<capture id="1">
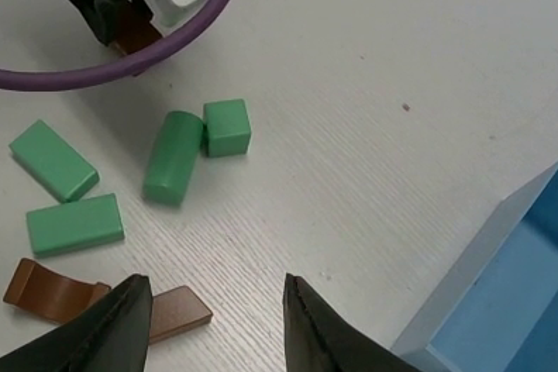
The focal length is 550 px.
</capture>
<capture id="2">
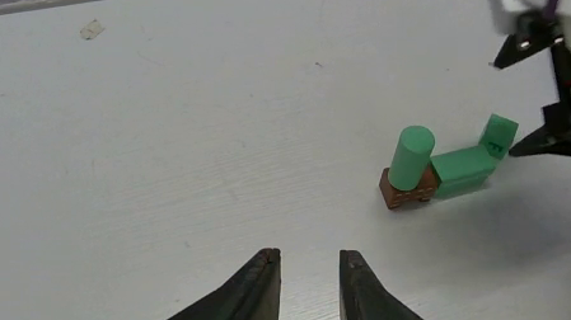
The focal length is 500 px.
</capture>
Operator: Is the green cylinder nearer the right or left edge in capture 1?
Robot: Left.
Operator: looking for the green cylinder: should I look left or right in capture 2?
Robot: Right.
